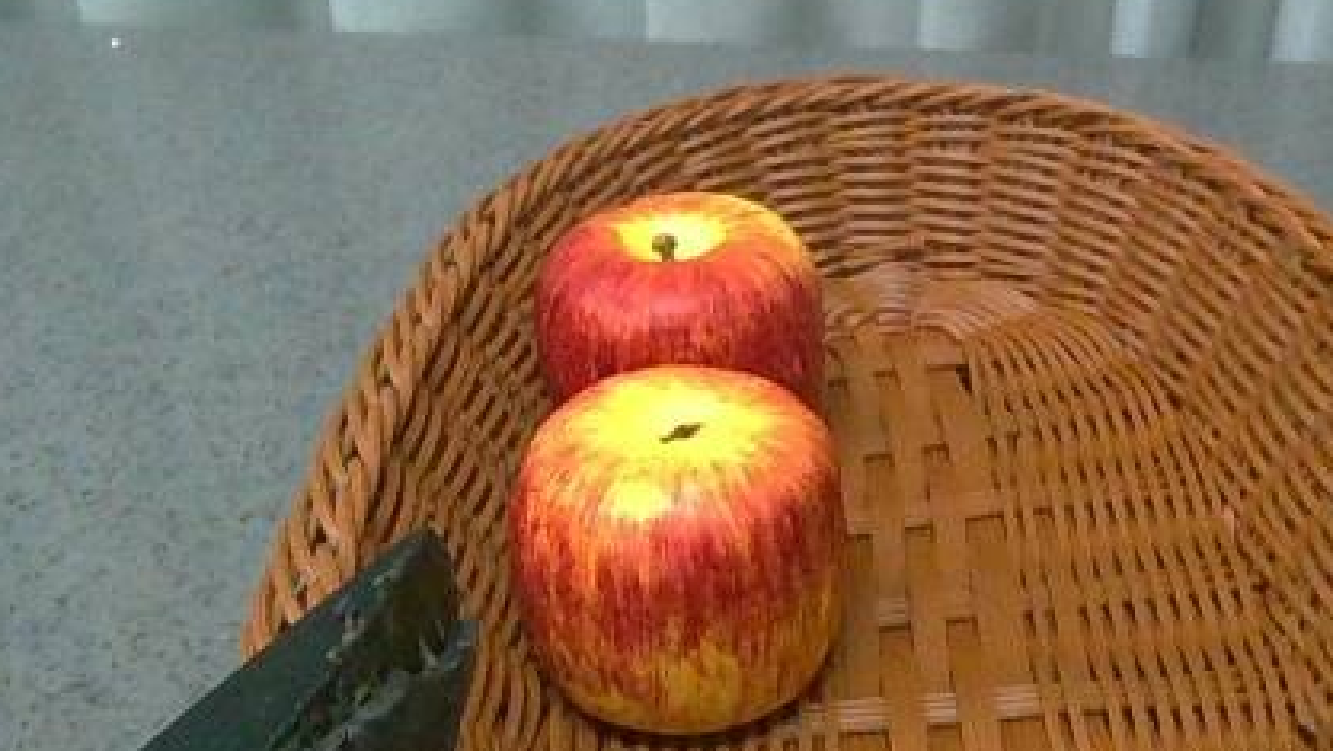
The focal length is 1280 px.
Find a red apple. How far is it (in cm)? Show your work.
Pixel: (672, 276)
Edge pixels: (535, 294), (819, 301)
Size in the image = √((819 − 535)² + (301 − 294)²) = 284 px
True size ≈ 6.8 cm
Depth = focal length × true size ÷ size in the image = 1280 × 6.8 ÷ 284 = 30.6 cm
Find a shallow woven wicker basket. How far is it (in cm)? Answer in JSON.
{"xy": [1155, 743], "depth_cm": 26.0}
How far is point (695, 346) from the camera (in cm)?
28.9
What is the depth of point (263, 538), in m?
0.33
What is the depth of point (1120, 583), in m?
0.30
